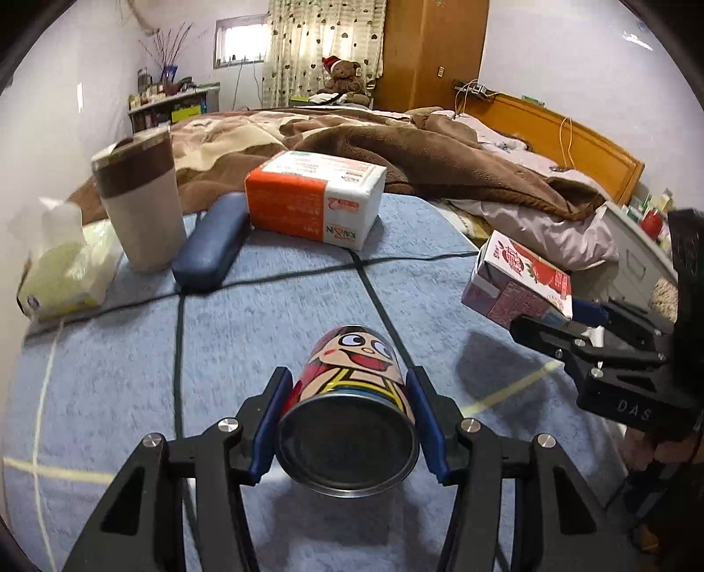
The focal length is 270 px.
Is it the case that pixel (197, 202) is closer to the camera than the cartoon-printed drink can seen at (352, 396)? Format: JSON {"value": false}
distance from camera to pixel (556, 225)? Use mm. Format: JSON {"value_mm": 576}
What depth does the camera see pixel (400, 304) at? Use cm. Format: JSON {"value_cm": 22.1}
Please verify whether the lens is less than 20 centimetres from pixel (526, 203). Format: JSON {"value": false}
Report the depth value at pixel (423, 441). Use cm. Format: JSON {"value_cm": 8.2}
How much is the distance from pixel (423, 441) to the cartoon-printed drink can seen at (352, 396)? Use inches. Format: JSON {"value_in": 1.2}
